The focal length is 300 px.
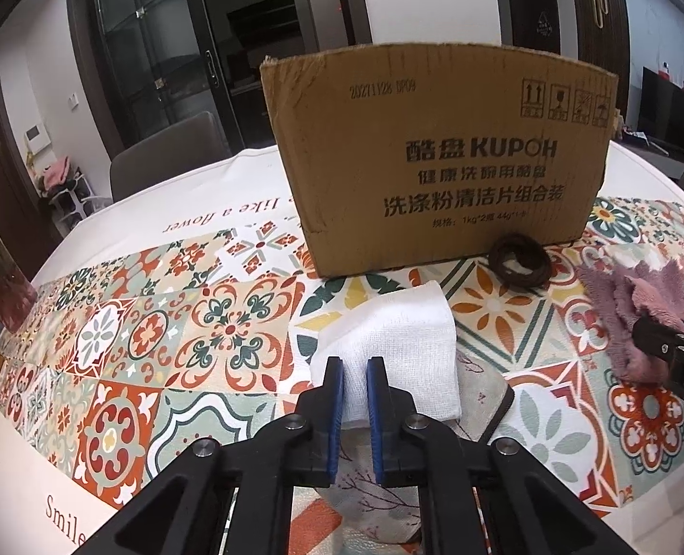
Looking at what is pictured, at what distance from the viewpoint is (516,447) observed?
60 millimetres

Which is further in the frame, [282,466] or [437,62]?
[437,62]

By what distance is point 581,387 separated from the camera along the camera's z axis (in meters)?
0.12

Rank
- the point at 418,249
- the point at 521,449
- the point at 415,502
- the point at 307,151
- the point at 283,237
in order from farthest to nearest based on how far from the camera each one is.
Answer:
1. the point at 283,237
2. the point at 418,249
3. the point at 307,151
4. the point at 415,502
5. the point at 521,449

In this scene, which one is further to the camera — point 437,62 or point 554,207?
point 554,207

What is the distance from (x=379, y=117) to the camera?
0.13m

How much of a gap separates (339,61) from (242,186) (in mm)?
320

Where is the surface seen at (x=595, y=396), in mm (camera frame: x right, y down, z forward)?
(143, 66, 110)

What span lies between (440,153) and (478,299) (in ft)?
0.32

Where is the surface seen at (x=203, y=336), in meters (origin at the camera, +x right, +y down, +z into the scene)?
(-0.104, 0.043, 0.201)

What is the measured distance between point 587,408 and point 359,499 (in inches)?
5.12

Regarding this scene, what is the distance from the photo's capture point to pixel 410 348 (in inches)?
5.15

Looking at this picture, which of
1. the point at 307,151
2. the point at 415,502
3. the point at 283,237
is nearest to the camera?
the point at 415,502

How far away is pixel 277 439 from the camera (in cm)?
6.9

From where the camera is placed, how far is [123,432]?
0.481ft

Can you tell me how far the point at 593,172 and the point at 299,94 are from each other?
0.21 metres

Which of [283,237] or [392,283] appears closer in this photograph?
[392,283]

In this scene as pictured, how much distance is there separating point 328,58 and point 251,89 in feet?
11.09

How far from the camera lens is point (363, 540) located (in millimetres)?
92

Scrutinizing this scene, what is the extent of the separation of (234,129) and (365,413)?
62.42 inches

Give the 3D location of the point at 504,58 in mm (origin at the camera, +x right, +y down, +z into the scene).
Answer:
(83, -117, 104)

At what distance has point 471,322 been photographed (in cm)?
16.8

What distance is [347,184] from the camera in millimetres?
161
